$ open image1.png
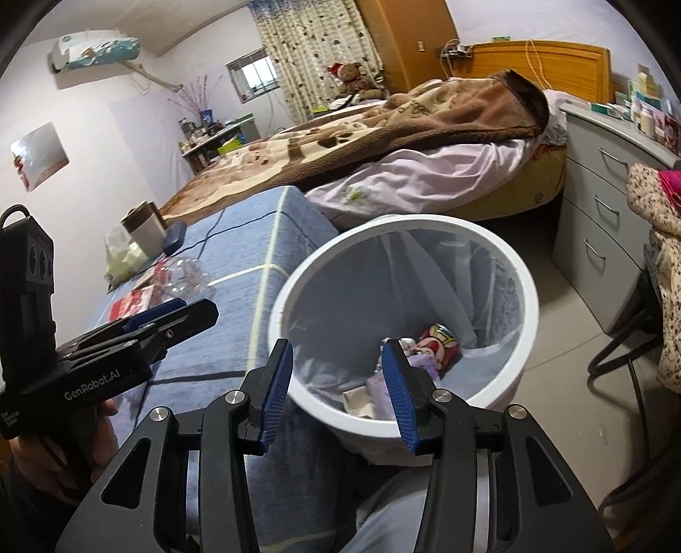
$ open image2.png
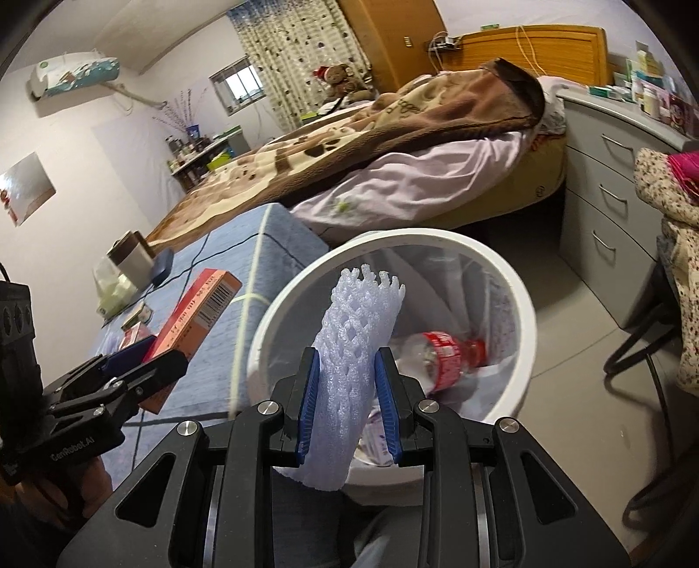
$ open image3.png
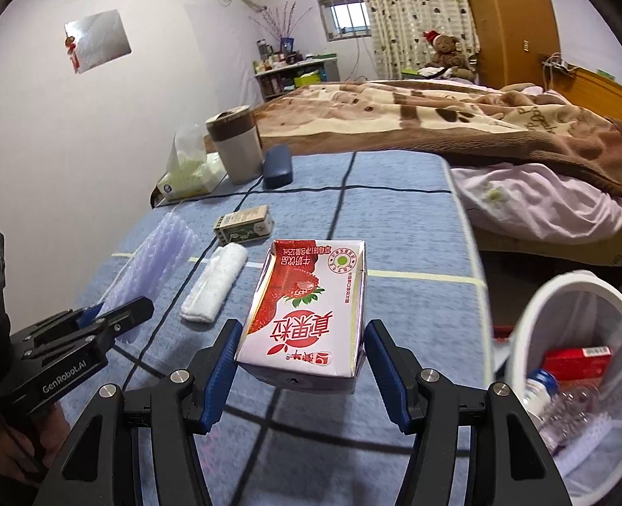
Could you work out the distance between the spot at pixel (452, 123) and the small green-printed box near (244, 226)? A string stretched from the spot at pixel (452, 123) to the small green-printed box near (244, 226) would measure 733 millimeters.
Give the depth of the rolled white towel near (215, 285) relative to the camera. The image puts the rolled white towel near (215, 285) at a depth of 252 millimeters.
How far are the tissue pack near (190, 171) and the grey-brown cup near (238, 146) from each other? The real-world distance between the tissue pack near (190, 171) and the grey-brown cup near (238, 146) is approximately 114 millimeters.
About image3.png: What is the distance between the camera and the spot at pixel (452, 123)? In camera coordinates, the spot at pixel (452, 123) has a depth of 652 millimeters.
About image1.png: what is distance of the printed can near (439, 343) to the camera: The camera's distance to the printed can near (439, 343) comes out to 292 millimeters.
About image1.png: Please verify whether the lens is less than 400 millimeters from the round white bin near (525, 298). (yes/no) Yes.
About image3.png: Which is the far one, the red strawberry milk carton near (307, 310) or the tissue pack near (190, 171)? Seen from the camera, of the red strawberry milk carton near (307, 310) and the tissue pack near (190, 171) the further one is the tissue pack.
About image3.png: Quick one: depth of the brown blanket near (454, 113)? The brown blanket near (454, 113) sits 691 millimeters from the camera.
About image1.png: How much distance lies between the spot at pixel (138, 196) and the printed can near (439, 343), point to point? Going straight from the spot at pixel (138, 196) to the printed can near (439, 343) covers 2191 millimeters.
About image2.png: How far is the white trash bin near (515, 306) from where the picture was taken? The white trash bin near (515, 306) lies at roughly 168 millimeters from the camera.
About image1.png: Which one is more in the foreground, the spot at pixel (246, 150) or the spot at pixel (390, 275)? Out of the spot at pixel (246, 150) and the spot at pixel (390, 275), closest to the camera is the spot at pixel (390, 275).
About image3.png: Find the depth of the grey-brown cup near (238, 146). The grey-brown cup near (238, 146) appears at a camera distance of 417 millimeters.
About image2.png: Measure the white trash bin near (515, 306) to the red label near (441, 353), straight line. A straight line from the white trash bin near (515, 306) to the red label near (441, 353) would be 82 millimeters long.
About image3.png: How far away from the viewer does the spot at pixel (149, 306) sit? The camera's distance to the spot at pixel (149, 306) comes out to 166 millimeters.
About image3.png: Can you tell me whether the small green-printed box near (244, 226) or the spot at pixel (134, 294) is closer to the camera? Between the small green-printed box near (244, 226) and the spot at pixel (134, 294), the one closer to the camera is the spot at pixel (134, 294).
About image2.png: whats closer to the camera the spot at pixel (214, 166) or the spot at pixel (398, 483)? Between the spot at pixel (214, 166) and the spot at pixel (398, 483), the one that comes first in depth is the spot at pixel (398, 483).
